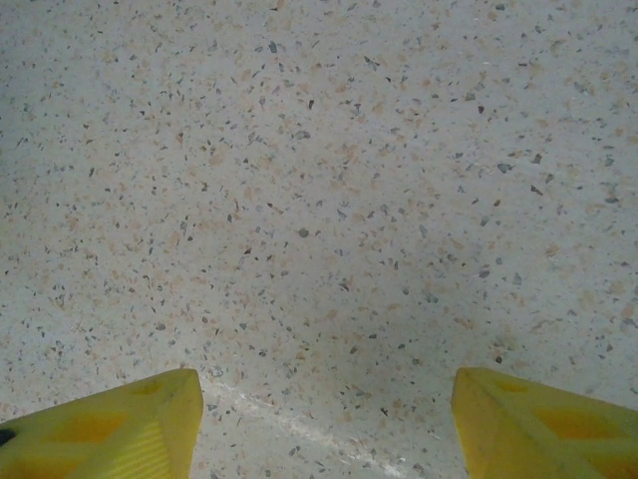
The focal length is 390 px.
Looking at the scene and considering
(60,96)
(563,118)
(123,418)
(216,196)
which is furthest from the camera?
(60,96)

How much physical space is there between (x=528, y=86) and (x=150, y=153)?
0.15 m

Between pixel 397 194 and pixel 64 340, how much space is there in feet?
0.51

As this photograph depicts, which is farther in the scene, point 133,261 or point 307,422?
point 133,261

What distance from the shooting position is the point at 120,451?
60 millimetres

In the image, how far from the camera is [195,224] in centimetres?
15.5

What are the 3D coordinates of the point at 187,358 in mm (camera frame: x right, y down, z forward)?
(-52, 45, 152)

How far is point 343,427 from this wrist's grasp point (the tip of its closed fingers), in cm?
5.0

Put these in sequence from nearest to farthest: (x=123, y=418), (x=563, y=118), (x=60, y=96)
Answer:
(x=123, y=418) → (x=563, y=118) → (x=60, y=96)

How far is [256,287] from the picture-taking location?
14.6 centimetres

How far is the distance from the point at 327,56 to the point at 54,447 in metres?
0.14

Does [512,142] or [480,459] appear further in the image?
[512,142]

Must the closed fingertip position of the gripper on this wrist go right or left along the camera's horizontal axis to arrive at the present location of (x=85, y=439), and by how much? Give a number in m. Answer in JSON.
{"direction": "left", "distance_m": 0.046}

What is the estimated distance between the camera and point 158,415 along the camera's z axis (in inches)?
2.86

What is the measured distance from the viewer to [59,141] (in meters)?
0.18

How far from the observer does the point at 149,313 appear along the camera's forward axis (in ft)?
0.52

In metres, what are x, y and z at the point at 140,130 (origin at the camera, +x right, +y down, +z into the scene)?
(-0.078, -0.049, 0.167)

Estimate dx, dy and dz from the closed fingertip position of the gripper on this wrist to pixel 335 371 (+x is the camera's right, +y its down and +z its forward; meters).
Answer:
(0.004, 0.010, 0.043)

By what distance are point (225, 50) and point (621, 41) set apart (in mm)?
138

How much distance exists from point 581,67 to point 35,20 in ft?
0.78

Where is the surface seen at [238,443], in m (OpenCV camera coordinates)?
(-0.030, 0.074, 0.144)

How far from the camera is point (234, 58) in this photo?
156 millimetres

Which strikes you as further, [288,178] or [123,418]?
[288,178]

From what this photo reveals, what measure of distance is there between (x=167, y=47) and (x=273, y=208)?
88 millimetres

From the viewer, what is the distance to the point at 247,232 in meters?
0.15

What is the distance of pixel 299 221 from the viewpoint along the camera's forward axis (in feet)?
0.47

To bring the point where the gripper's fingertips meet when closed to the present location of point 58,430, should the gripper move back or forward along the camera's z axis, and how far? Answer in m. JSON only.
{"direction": "back", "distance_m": 0.026}
